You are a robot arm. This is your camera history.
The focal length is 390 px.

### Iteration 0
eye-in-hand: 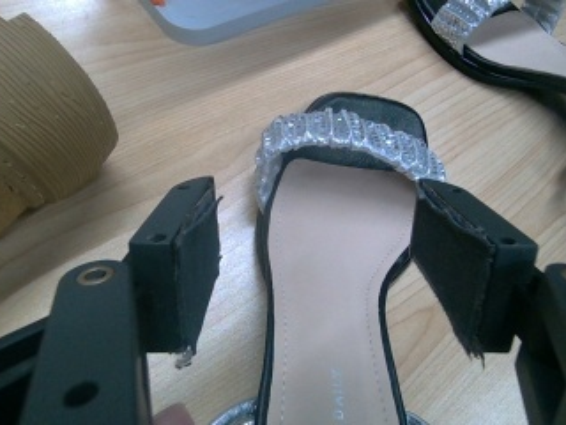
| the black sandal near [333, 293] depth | 6.3 inches |
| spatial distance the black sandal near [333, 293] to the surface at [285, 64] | 6.4 inches |

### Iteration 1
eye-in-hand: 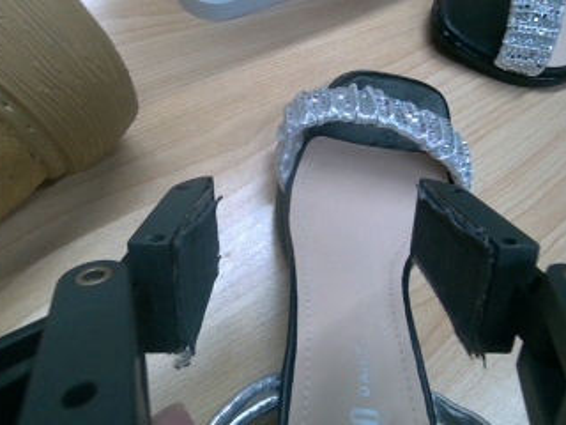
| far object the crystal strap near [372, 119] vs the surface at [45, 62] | the crystal strap near [372, 119] |

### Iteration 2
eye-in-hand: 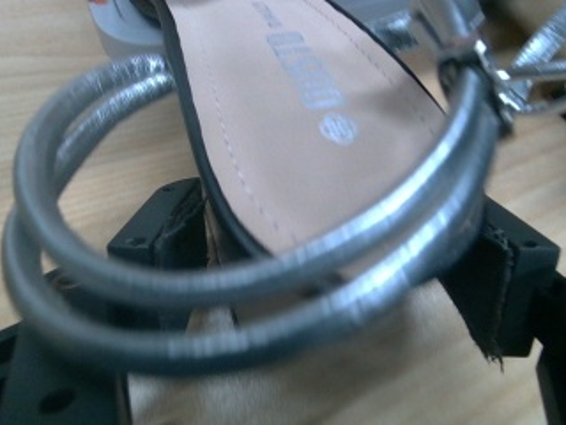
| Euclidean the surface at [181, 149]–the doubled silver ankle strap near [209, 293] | 3.3 inches |
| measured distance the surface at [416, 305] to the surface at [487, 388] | 1.1 inches |
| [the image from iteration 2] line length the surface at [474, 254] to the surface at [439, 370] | 1.6 inches |

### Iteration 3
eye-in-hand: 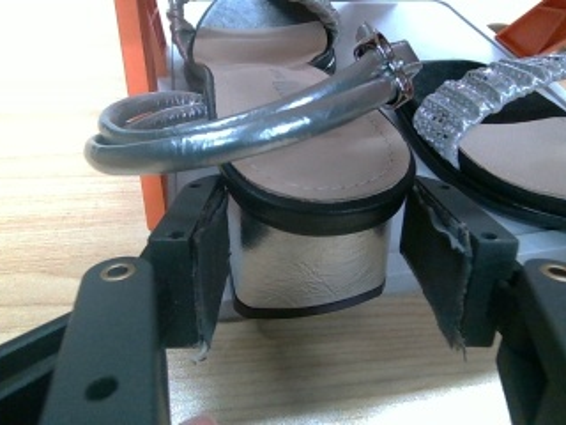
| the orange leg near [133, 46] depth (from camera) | 4.9 inches |
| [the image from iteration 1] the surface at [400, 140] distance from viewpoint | 7.8 inches |
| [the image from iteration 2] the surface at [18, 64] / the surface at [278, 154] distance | 5.0 inches |
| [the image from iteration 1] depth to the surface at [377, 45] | 10.0 inches |
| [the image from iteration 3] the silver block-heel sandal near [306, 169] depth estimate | 3.5 inches |
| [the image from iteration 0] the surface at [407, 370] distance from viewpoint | 7.0 inches |
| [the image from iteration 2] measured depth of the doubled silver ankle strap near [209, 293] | 2.3 inches |
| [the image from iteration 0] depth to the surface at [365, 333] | 5.8 inches |
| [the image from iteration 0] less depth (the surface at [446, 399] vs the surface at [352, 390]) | the surface at [352, 390] |
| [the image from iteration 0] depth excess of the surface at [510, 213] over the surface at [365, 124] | 1.8 inches |
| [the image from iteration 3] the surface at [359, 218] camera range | 3.2 inches |
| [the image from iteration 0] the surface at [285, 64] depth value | 9.9 inches |
